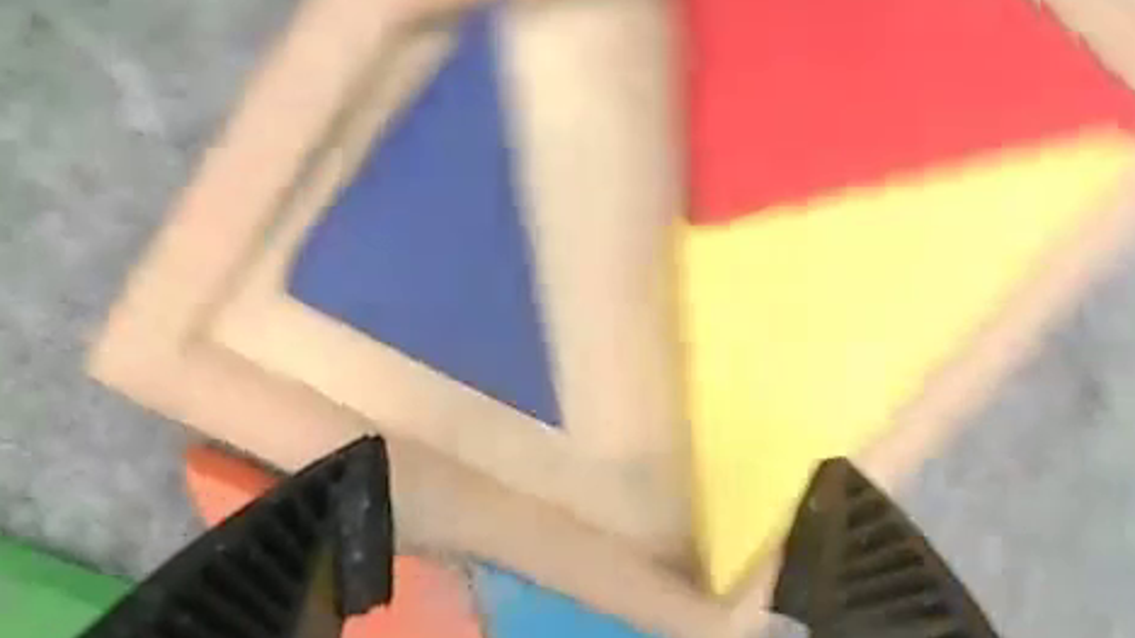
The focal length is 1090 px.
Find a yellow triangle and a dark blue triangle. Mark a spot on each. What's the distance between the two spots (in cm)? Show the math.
Yellow triangle: at (823, 319), depth ≈ 16.6 cm
Dark blue triangle: at (437, 241), depth ≈ 15.4 cm
Gap across the image ≈ 5.9 cm
Depth gap = 16.6 − 15.4 = 1.2 cm
Straight-line distance = √(gap across the image² + depth gap²) = √(5.9² + 1.2²) = 6.0 cm
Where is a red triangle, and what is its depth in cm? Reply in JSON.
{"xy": [847, 10], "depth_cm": 14.3}
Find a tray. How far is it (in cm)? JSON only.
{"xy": [180, 328], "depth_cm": 14.7}
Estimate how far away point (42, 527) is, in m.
0.17
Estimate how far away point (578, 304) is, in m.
0.17
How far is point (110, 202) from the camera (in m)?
0.15
